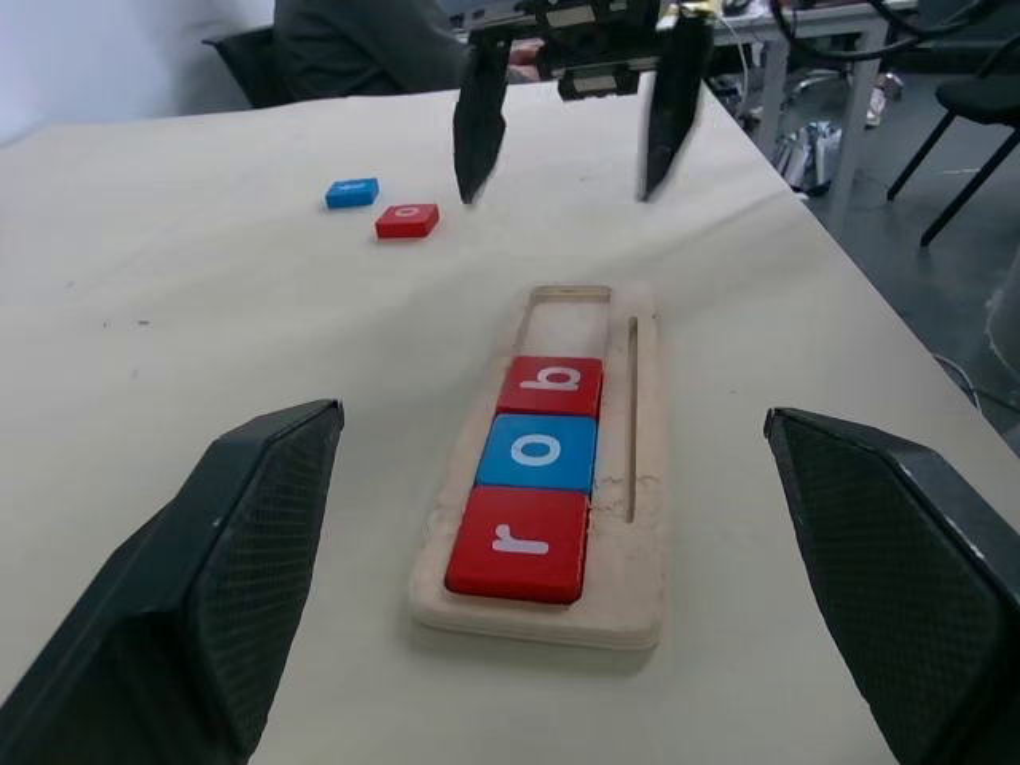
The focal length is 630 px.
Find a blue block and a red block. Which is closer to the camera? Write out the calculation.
Blue block: pixel (533, 453), depth ≈ 16.6 cm
Red block: pixel (518, 549), depth ≈ 14.1 cm
Comparison: 14.1 < 16.6
Closer to the camera: red block
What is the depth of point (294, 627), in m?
0.080
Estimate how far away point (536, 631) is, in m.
0.131
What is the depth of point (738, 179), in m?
0.359
